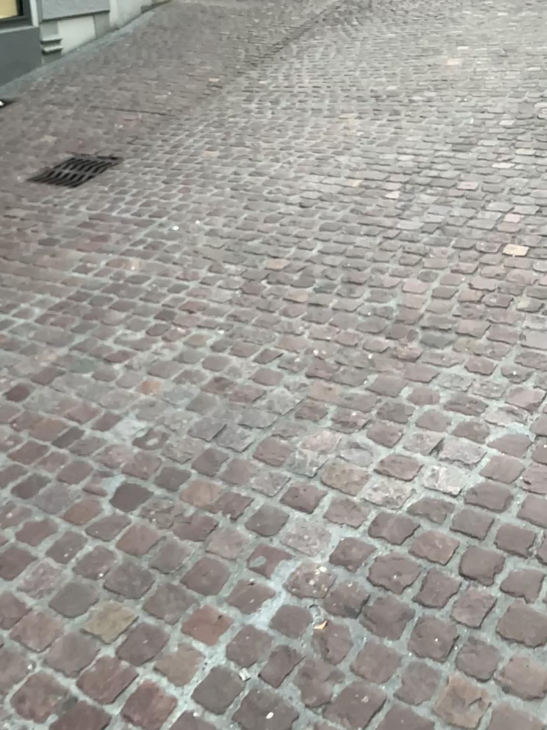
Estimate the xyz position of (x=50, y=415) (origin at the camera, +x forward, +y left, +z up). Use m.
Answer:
(2.58, 0.69, -0.16)

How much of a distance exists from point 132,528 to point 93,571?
16 centimetres

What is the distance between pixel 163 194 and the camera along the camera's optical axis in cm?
434

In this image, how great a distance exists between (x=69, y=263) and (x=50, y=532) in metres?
1.78

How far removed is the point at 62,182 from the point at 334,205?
1.74m

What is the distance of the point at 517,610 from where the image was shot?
178 centimetres

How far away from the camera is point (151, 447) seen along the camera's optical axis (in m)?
2.39

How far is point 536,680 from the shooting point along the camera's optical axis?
1.64 meters

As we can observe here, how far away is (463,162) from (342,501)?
2631 mm

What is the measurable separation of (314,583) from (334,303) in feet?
4.53

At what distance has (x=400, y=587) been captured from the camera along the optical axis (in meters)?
1.87

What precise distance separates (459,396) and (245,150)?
2.73 meters

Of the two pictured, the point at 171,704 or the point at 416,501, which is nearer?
the point at 171,704

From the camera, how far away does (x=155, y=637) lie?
5.94 feet

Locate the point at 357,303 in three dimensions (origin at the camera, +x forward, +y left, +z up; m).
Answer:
(3.07, -0.31, 0.23)

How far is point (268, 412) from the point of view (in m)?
2.50

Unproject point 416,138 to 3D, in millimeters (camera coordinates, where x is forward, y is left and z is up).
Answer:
(4617, -796, 1256)

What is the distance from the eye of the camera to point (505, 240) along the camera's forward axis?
3.43m

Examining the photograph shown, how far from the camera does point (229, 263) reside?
3472 millimetres
